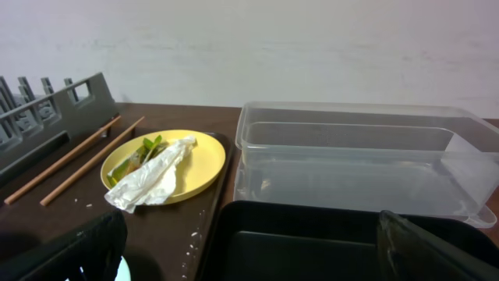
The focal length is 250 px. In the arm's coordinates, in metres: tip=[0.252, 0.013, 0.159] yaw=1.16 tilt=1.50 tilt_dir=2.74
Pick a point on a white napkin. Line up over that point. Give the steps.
White napkin: at (148, 179)
Where the gripper would land: below the image
Error right in the image ≈ -0.136 m
Error up in the image ≈ 0.197 m
Image right, in the arm's axes = (cos(yaw), sin(yaw)) = (cos(1.16), sin(1.16)) = (0.399, 0.917)
Image up, in the arm's axes = (-sin(yaw), cos(yaw)) = (-0.917, 0.399)
Move = error right × image right + error up × image up = -0.136 × (0.399, 0.917) + 0.197 × (-0.917, 0.399) = (-0.235, -0.046) m
Target = tip + move = (0.252, 0.013) + (-0.235, -0.046) = (0.017, -0.033) m
Length of the move = √((-0.235)² + (-0.046)²) = 0.239 m
Lined up already (within 0.02 m)? 0.239 ≥ 0.02, so no
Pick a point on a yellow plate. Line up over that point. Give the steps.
Yellow plate: at (198, 168)
Where the gripper would land: below the image
Error right in the image ≈ -0.085 m
Error up in the image ≈ 0.257 m
Image right, in the arm's axes = (cos(yaw), sin(yaw)) = (cos(1.16), sin(1.16)) = (0.399, 0.917)
Image up, in the arm's axes = (-sin(yaw), cos(yaw)) = (-0.917, 0.399)
Move = error right × image right + error up × image up = -0.085 × (0.399, 0.917) + 0.257 × (-0.917, 0.399) = (-0.270, 0.025) m
Target = tip + move = (0.252, 0.013) + (-0.270, 0.025) = (-0.018, 0.038) m
Length of the move = √((-0.270)² + 0.025²) = 0.271 m
Lined up already (within 0.02 m)? 0.271 ≥ 0.02, so no
